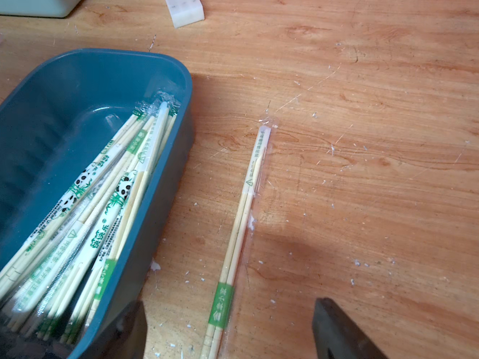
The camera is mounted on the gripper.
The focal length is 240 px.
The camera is 20.3 centimetres above the work surface.
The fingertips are 9.6 centimetres off the work surface.
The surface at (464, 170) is 0.0 centimetres above the work surface.
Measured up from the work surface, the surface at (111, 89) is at 2.7 centimetres.
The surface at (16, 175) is 2.5 centimetres above the work surface.
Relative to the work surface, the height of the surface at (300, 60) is 0.0 centimetres.
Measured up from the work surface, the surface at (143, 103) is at 1.6 centimetres.
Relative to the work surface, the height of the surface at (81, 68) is 5.3 centimetres.
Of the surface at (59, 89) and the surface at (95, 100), the surface at (59, 89) is higher.
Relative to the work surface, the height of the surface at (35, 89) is 5.5 centimetres.
